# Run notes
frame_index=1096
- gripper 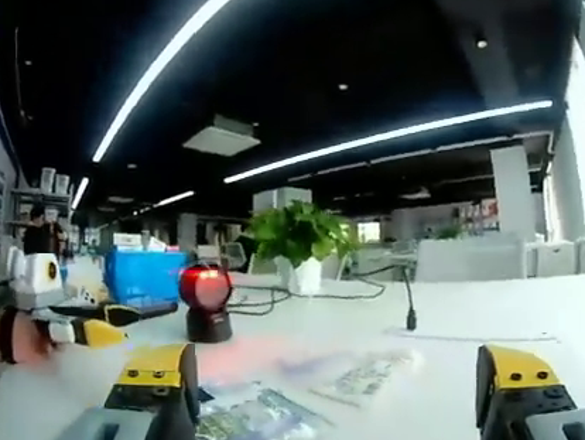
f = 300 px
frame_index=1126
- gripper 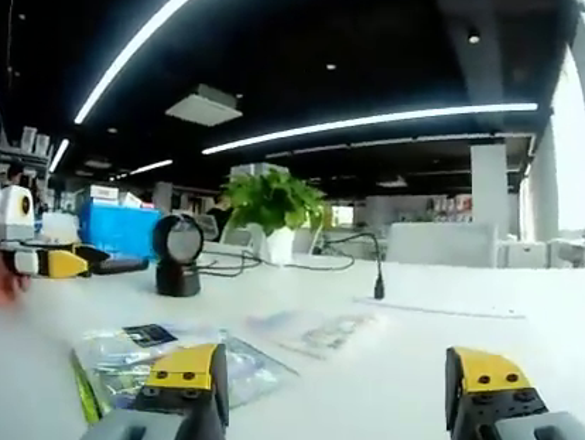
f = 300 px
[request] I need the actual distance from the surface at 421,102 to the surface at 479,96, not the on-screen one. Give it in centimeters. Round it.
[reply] 79 cm
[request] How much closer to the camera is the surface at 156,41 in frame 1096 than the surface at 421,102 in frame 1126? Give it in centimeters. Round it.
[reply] 115 cm
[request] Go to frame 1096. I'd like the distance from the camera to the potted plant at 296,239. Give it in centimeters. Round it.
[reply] 93 cm
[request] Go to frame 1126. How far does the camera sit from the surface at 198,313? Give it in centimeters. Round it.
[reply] 38 cm
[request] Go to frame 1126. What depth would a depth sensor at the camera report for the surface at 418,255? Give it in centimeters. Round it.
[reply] 107 cm
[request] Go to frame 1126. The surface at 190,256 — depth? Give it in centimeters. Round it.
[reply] 48 cm
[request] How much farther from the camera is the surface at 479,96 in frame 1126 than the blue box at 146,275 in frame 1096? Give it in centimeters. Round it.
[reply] 229 cm
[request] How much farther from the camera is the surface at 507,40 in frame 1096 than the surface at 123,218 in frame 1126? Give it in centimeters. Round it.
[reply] 121 cm
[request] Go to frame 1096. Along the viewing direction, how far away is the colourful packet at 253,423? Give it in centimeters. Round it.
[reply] 20 cm
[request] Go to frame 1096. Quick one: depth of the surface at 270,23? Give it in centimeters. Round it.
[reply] 223 cm
